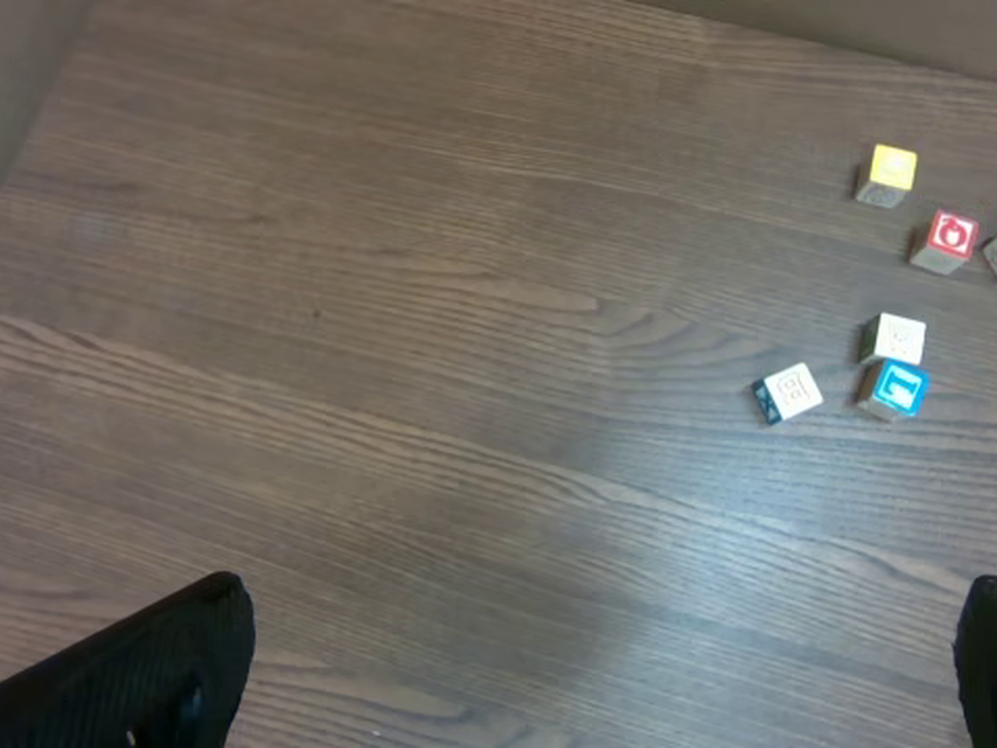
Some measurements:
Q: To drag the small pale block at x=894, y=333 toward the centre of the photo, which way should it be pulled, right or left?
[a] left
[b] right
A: [a] left
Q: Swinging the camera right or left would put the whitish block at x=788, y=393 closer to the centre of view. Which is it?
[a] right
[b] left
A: [a] right
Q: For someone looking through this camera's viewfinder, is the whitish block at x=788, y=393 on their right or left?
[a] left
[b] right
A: [b] right
